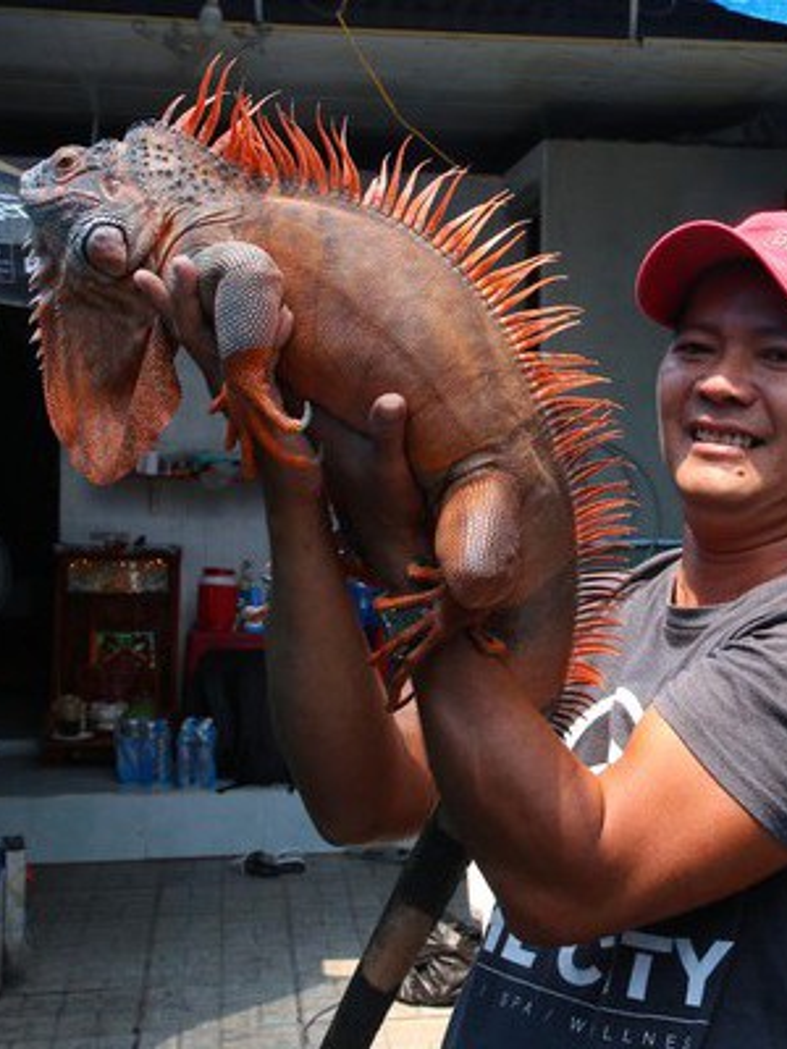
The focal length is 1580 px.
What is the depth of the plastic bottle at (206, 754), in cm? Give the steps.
Edges: (204, 718), (206, 790)
Actual size: about 39.7 cm
Apparent size = sqrt((206 - 204)^2 + (790 - 718)^2) = 72 px
Distance = focal length * actual size / apparent size = 1580 * 39.7 / 72 = 871.2 cm
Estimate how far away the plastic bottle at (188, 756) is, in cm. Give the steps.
Edges: (188, 717), (186, 788)
Actual size: about 38.9 cm
Apparent size = sqrt((188 - 186)^2 + (788 - 717)^2) = 71 px
Distance = focal length * actual size / apparent size = 1580 * 38.9 / 71 = 865.7 cm
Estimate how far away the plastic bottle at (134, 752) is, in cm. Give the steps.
Edges: (132, 718), (131, 787)
Actual size: about 38.1 cm
Apparent size = sqrt((132 - 131)^2 + (787 - 718)^2) = 69 px
Distance = focal length * actual size / apparent size = 1580 * 38.1 / 69 = 872.4 cm
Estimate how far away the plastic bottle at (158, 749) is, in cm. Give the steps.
Edges: (159, 718), (158, 788)
Actual size: about 38.2 cm
Apparent size = sqrt((159 - 158)^2 + (788 - 718)^2) = 70 px
Distance = focal length * actual size / apparent size = 1580 * 38.2 / 70 = 862.2 cm
